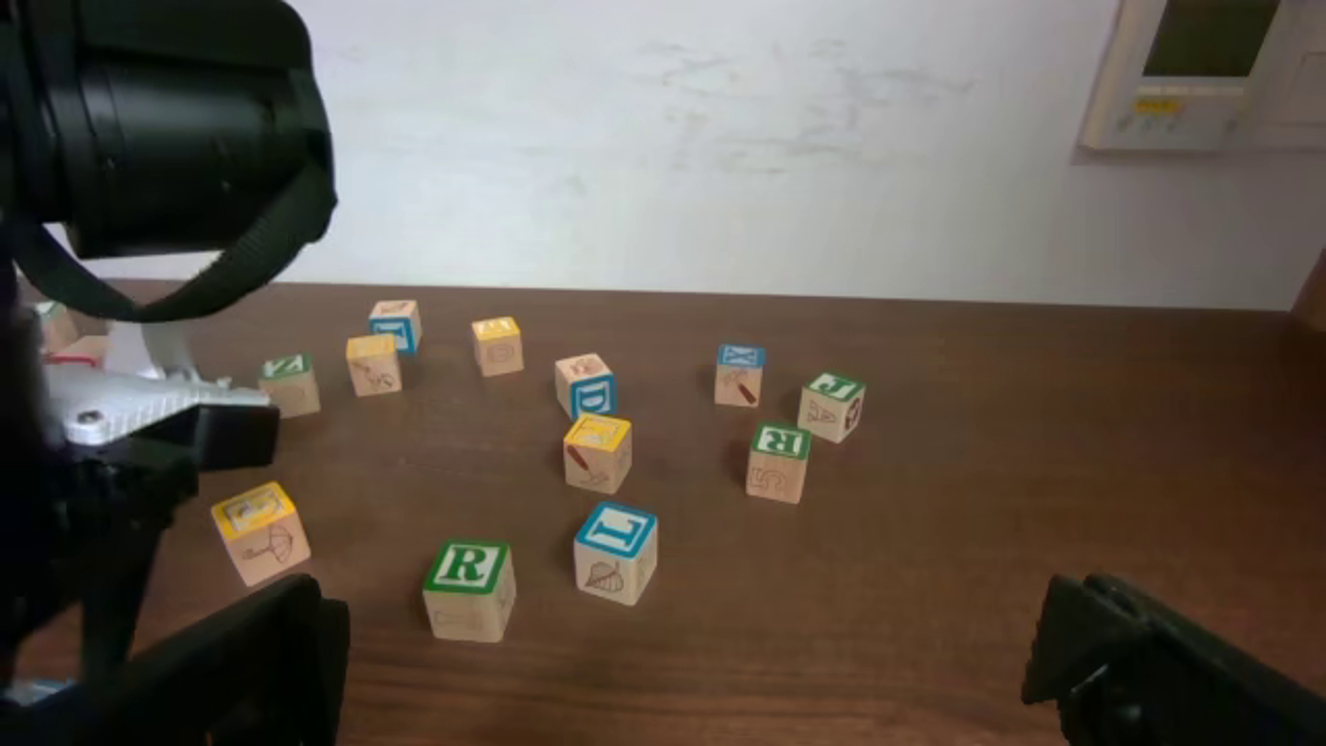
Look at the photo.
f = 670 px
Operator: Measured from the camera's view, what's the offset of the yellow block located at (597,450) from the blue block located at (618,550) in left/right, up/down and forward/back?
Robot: Left by 1.6 cm, up by 3.7 cm, forward by 7.2 cm.
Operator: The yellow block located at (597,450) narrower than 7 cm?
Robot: Yep.
